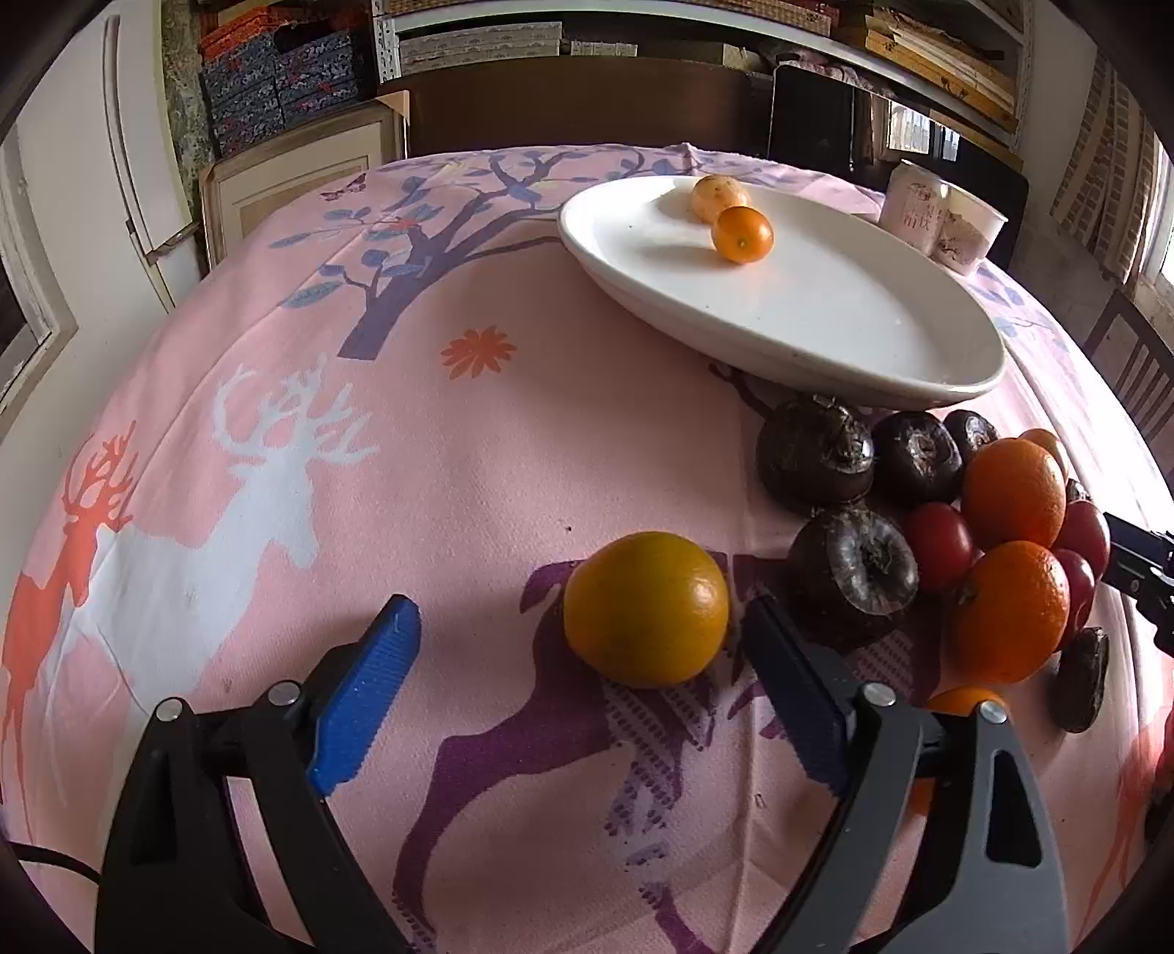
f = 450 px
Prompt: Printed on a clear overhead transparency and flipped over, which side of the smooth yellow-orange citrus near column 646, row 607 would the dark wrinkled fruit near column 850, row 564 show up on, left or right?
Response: left

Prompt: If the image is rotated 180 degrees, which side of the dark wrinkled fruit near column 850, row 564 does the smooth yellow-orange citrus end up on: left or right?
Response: right

